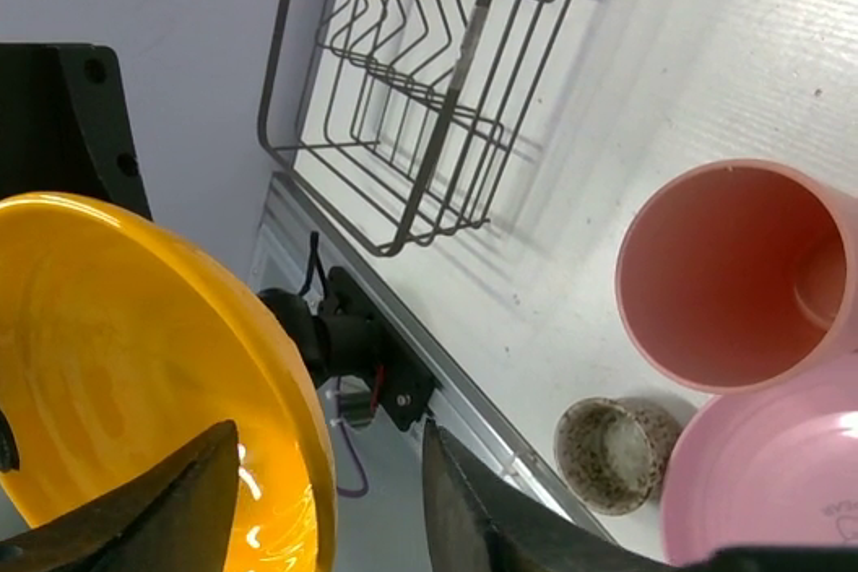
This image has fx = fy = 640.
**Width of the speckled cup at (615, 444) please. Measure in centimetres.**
7.0 cm

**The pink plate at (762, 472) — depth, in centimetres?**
34.4 cm

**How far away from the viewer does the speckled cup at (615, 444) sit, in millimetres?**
420 mm

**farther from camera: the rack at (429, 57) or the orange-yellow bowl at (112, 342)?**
The rack

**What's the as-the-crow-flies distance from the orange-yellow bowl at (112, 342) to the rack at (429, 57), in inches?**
18.4 in

